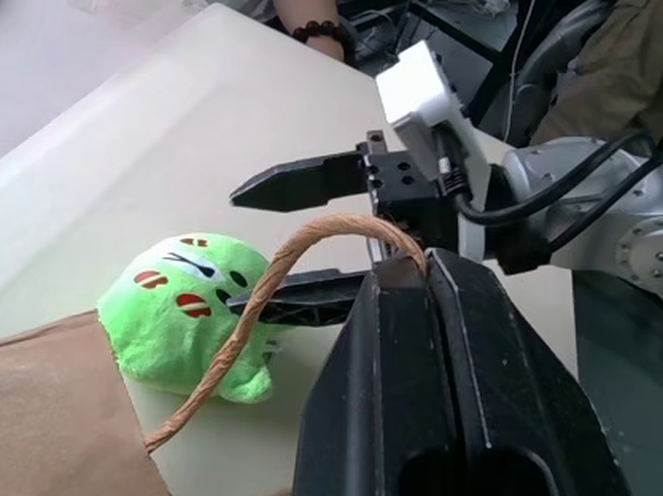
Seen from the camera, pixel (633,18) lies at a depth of 1.07 m.
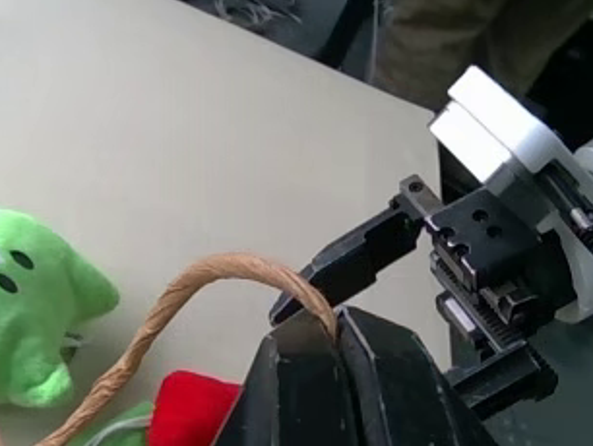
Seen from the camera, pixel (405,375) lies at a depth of 0.07 m.
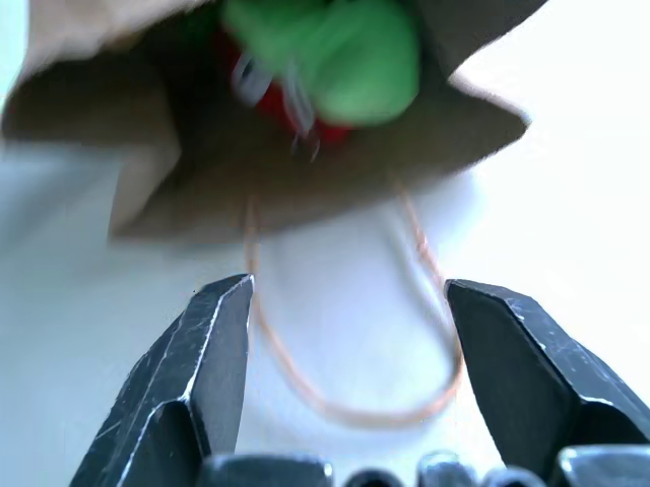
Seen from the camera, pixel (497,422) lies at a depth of 0.08 m.
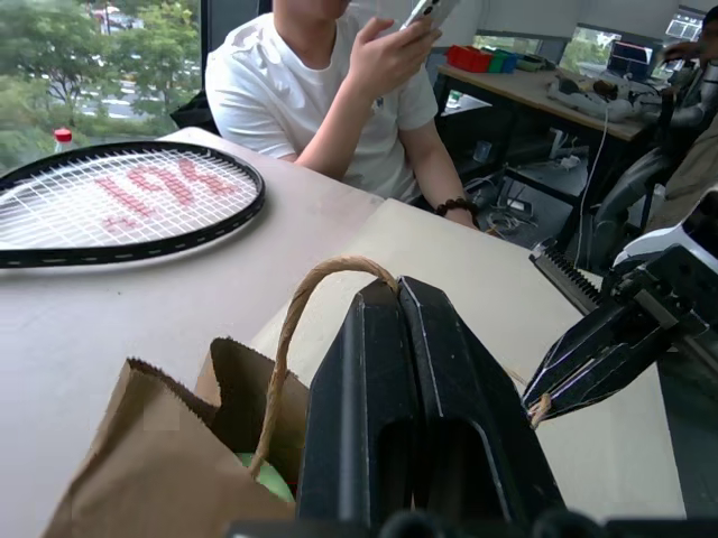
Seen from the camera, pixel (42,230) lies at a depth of 0.41 m.
